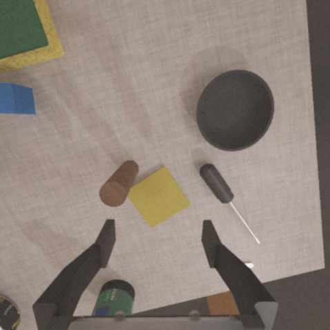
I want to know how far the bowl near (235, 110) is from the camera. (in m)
0.199 metres
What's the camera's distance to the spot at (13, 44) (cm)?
15.5 centimetres
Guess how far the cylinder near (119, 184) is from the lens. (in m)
0.140 metres
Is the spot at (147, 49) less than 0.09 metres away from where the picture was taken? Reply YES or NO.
NO
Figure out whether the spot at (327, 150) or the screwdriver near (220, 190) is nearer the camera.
the screwdriver near (220, 190)
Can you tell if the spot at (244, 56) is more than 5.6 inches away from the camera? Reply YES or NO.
YES
